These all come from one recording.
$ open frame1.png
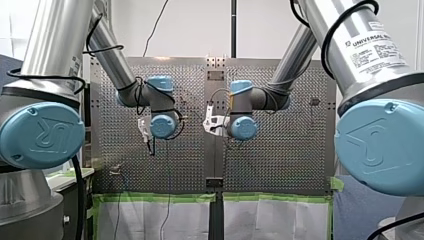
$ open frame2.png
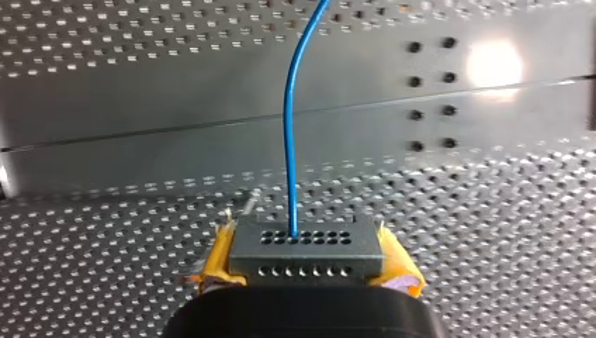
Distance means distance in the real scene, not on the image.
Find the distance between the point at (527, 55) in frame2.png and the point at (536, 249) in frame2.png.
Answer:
around 19.0cm
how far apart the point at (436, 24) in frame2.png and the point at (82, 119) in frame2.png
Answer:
around 34.5cm
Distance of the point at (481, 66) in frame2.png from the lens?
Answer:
around 38.3cm
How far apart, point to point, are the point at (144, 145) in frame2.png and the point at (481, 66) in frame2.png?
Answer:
around 32.7cm
